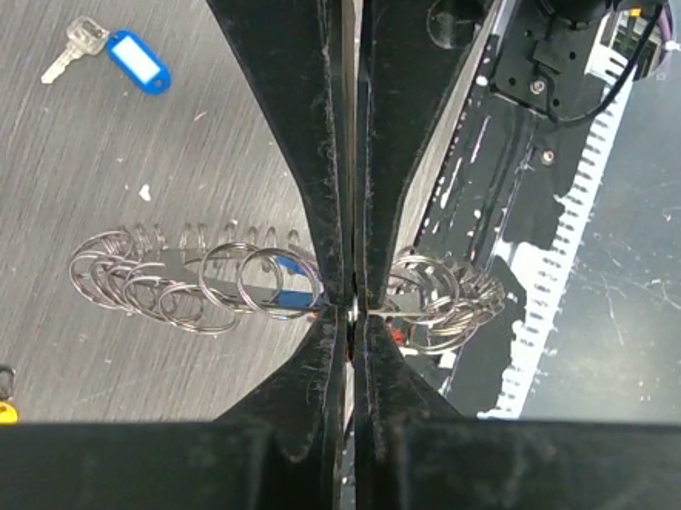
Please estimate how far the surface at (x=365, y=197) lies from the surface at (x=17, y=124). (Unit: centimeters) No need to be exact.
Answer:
About 36 cm
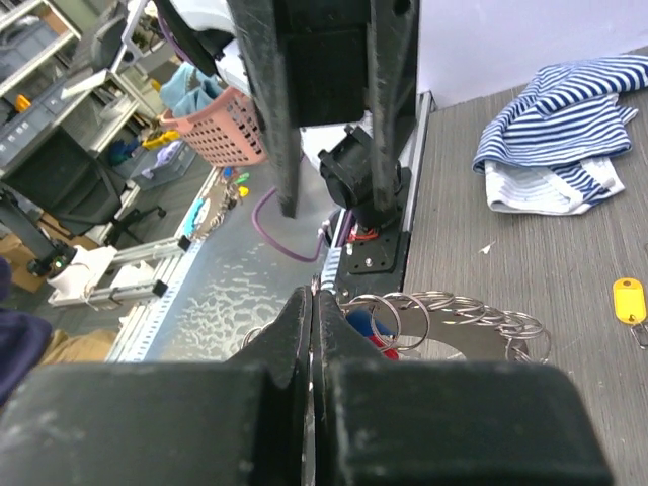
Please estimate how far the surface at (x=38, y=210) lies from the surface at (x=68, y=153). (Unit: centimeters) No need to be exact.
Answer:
About 54 cm
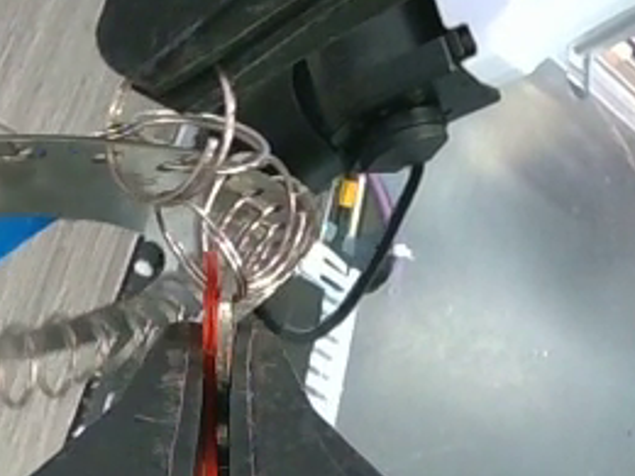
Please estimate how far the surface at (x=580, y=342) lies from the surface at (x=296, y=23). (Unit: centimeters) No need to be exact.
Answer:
About 56 cm
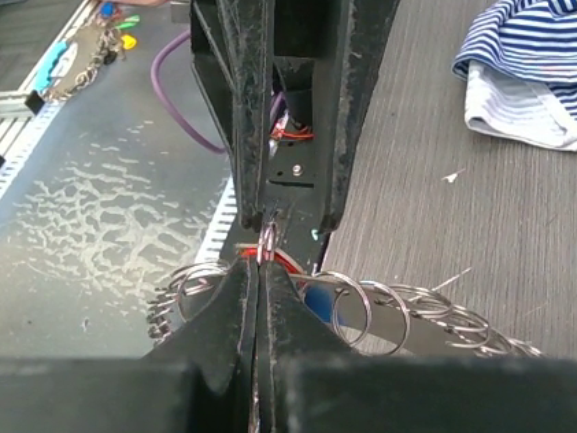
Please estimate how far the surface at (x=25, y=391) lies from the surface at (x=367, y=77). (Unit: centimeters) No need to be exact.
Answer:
About 13 cm
